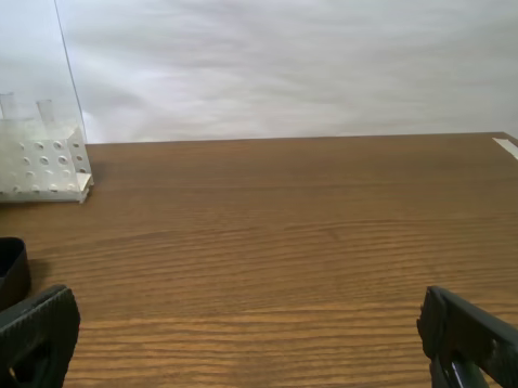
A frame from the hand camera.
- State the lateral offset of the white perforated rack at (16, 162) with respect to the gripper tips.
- 11.7 in to the left, approximately.
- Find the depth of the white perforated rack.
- 16.5 in from the camera.
